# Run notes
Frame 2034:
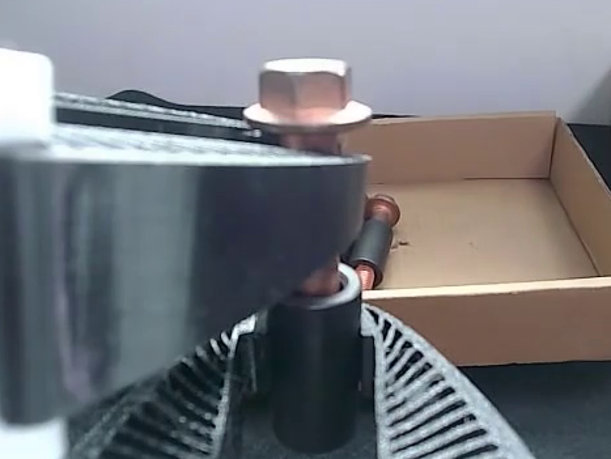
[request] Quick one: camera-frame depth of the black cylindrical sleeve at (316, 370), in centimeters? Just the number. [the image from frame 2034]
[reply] 12
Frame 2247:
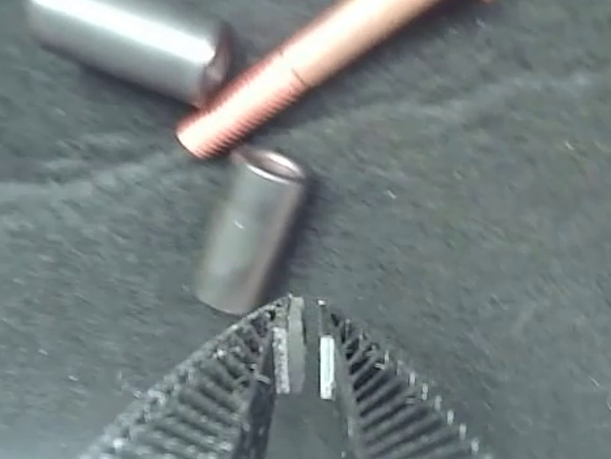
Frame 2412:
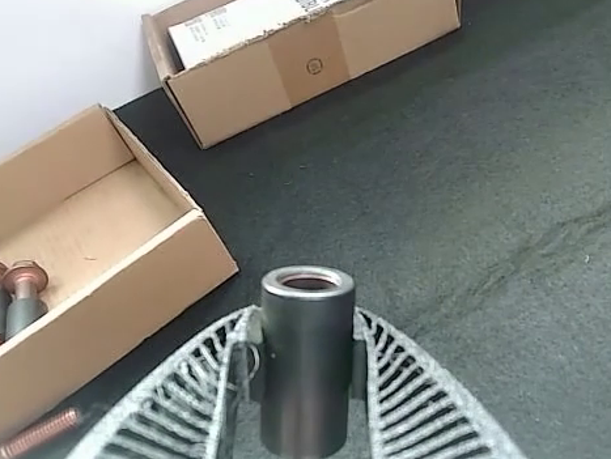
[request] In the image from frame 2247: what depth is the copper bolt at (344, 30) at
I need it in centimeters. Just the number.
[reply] 12
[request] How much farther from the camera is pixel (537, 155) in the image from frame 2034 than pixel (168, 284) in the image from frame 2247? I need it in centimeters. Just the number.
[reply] 18
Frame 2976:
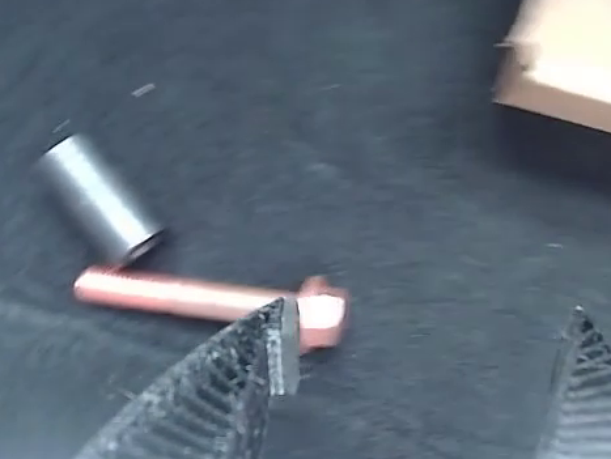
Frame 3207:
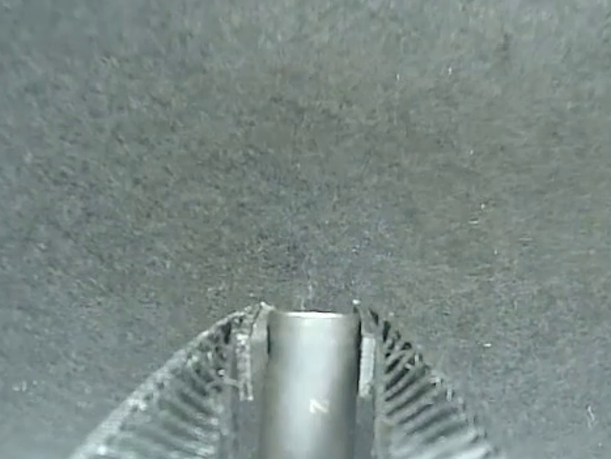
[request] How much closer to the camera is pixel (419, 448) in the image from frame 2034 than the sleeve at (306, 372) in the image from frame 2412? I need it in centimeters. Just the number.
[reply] 3
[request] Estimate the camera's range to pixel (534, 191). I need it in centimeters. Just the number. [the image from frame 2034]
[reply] 34
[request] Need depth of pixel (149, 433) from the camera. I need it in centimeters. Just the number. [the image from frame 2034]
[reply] 9
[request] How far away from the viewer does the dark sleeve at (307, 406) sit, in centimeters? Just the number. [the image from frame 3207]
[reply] 12
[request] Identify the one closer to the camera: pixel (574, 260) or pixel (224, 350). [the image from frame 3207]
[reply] pixel (224, 350)
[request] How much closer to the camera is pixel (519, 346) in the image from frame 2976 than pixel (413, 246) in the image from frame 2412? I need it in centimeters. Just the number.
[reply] 10
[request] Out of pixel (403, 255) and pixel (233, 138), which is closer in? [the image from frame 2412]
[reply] pixel (403, 255)
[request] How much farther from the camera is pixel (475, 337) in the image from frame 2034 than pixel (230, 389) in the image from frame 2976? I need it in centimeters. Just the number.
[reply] 13
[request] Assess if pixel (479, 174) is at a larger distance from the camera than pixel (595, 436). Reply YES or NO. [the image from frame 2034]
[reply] YES
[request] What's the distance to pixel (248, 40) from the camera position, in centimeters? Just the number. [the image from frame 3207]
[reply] 15
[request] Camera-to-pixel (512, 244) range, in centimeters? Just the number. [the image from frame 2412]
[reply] 25
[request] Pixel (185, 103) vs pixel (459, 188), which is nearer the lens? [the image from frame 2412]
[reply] pixel (459, 188)
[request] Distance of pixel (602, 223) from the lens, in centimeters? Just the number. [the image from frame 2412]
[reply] 24
